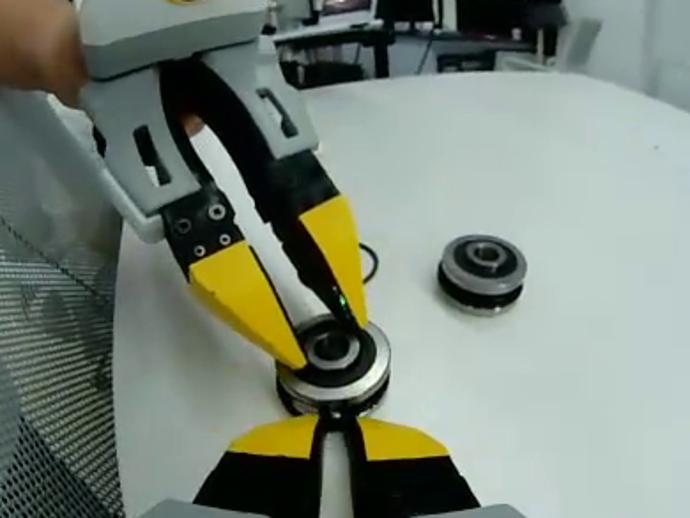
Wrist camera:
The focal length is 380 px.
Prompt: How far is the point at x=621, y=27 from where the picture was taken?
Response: About 139.9 cm

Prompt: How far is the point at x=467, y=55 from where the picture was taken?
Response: About 187.7 cm

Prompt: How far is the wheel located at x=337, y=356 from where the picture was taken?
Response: About 12.5 cm

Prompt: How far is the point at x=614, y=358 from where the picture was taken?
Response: About 13.2 cm

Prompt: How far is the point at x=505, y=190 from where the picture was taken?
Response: About 26.3 cm

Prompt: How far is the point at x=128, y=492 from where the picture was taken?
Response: About 9.8 cm

